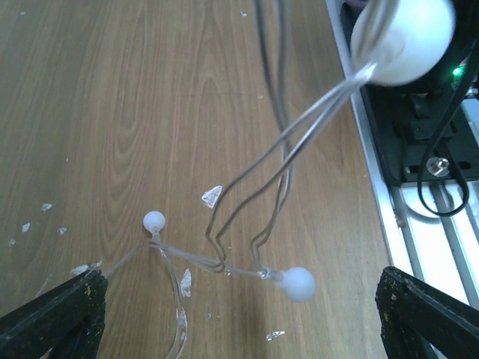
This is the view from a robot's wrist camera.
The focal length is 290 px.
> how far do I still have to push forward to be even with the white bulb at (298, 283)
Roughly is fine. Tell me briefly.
About 0.08 m, forward only.
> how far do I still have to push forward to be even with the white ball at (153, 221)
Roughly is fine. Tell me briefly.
About 0.12 m, forward only.
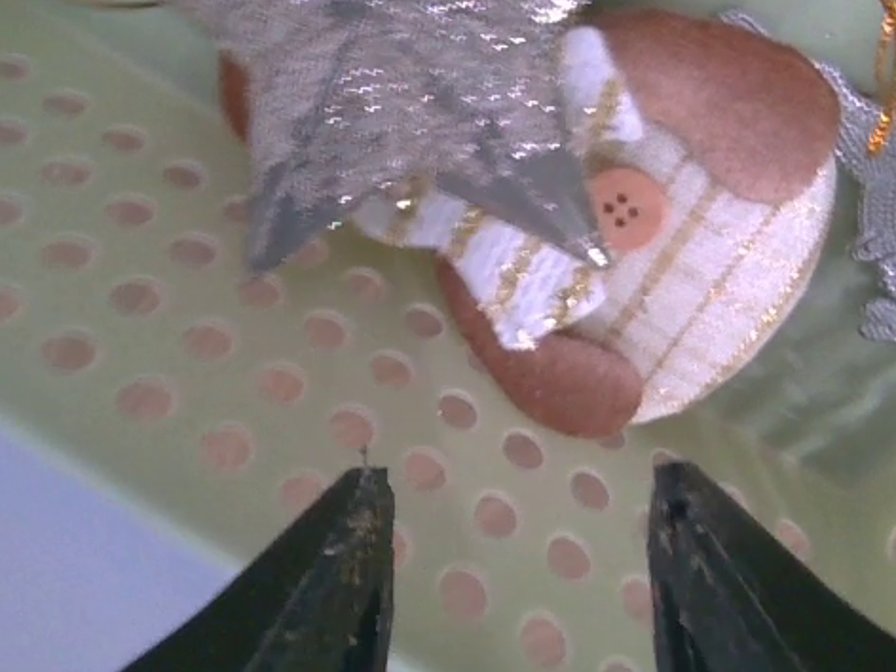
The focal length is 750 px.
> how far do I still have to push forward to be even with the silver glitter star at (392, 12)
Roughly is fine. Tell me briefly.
About 0.05 m, forward only.
